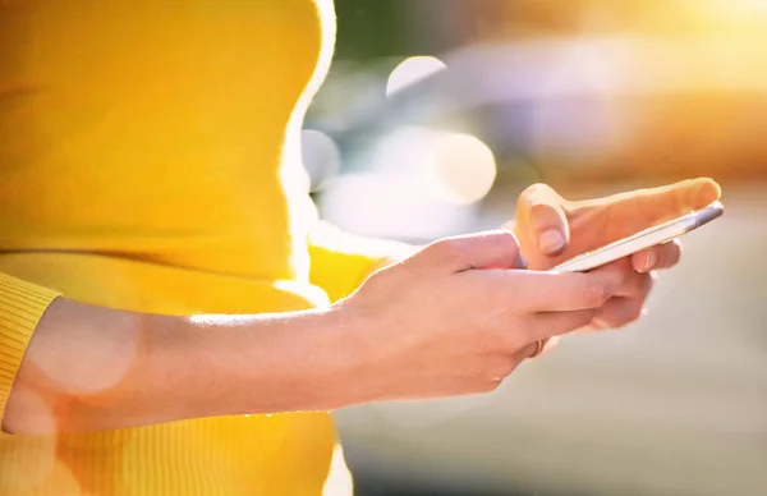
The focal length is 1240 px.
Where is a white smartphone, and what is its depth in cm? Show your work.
Position in the image: (642, 240)
Edge pixels: (551, 270), (724, 209)
Apparent size = √((724 - 551)² + (270 - 209)²) = 183 px
True size ≈ 10.3 cm
Distance from the camera = focal length · true size / apparent size = 1240 · 10.3 / 183 = 69.8 cm
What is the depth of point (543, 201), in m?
0.806
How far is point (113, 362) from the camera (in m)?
0.637
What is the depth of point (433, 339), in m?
0.665
